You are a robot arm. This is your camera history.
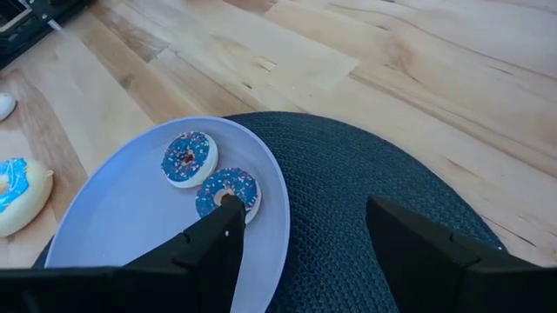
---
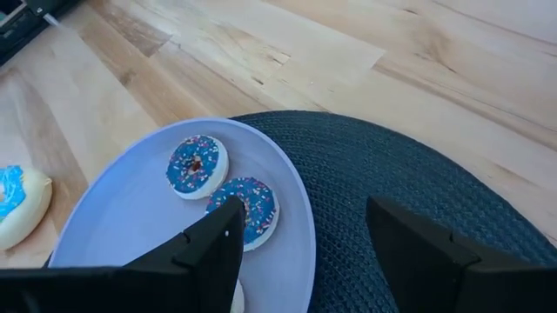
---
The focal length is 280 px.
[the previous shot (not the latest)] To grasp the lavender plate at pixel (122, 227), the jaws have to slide left.
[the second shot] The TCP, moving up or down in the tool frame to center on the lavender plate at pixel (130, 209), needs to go 6 centimetres down.
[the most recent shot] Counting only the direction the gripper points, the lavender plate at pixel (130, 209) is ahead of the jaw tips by 10 centimetres.
